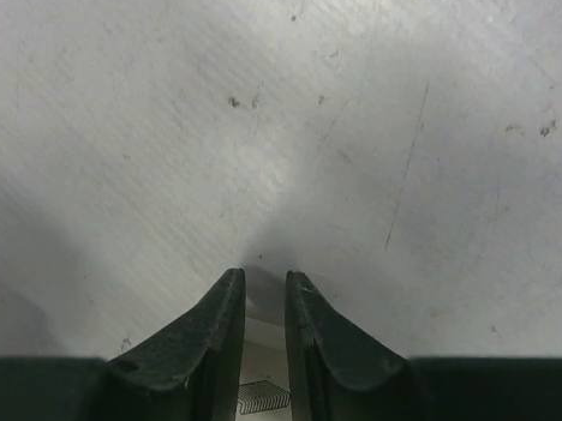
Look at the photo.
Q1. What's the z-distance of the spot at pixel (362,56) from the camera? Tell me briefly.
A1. About 5.1 inches from the camera.

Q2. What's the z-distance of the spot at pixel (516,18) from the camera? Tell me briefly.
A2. About 4.7 inches from the camera.

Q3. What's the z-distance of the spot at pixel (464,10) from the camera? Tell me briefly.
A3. About 4.8 inches from the camera.

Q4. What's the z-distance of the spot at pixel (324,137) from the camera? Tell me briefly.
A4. About 5.4 inches from the camera.

